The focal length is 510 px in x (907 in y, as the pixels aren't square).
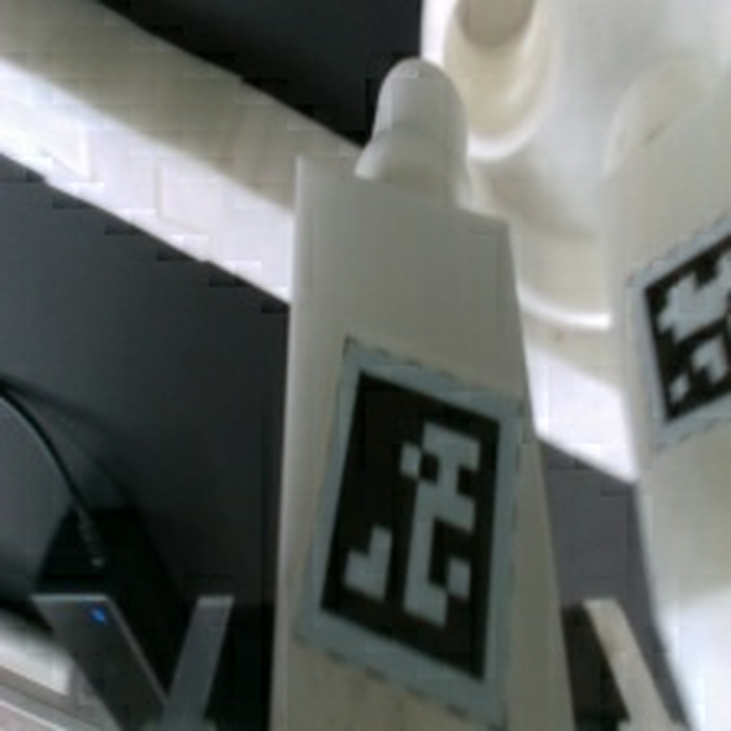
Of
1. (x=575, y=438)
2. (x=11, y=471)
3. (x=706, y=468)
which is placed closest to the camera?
(x=706, y=468)

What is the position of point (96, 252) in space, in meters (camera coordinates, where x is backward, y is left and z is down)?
(-0.213, 0.113, -0.025)

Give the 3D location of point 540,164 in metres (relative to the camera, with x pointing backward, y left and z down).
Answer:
(-0.158, -0.052, -0.033)

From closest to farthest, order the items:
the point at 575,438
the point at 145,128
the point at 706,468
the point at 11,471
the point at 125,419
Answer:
the point at 706,468 → the point at 145,128 → the point at 575,438 → the point at 125,419 → the point at 11,471

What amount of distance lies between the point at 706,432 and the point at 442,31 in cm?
7.6

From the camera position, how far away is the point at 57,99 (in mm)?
147

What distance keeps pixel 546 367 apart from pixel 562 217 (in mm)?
27

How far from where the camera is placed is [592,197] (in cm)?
16.0

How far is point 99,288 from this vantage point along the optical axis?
221 millimetres

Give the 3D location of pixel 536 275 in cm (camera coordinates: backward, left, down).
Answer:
(-16.0, -5.1, -1.5)

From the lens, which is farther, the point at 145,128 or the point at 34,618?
the point at 34,618

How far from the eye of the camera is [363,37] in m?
0.16

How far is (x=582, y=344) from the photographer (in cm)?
16.5

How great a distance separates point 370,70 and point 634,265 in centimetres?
8.5

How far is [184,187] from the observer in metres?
0.15

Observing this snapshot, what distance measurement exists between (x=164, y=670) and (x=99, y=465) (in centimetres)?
8.1

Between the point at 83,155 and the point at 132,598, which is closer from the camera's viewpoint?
the point at 83,155

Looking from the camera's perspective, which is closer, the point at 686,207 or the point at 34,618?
the point at 686,207

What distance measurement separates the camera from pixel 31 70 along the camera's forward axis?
14.6cm

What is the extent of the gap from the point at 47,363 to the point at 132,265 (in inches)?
2.67

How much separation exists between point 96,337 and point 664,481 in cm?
22.5

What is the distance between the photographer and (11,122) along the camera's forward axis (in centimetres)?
15.2

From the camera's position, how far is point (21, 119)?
15.1 centimetres
